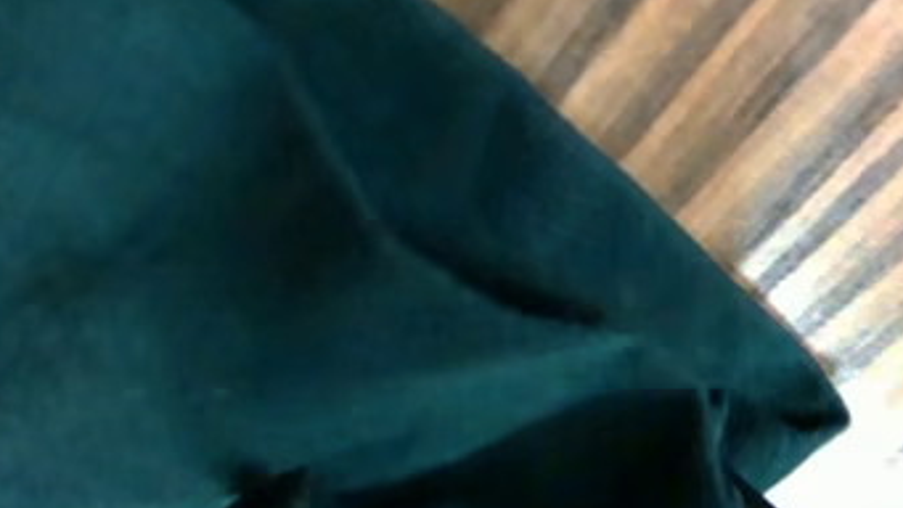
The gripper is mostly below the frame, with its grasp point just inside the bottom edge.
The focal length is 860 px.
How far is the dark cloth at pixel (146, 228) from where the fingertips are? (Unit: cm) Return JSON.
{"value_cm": 4.9}
